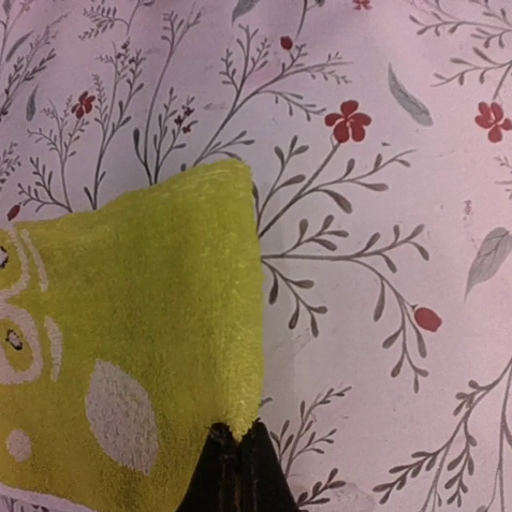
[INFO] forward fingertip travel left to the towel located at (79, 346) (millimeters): 33
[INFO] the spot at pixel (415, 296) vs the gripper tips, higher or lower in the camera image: higher
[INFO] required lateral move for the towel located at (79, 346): left
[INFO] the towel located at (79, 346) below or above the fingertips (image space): above
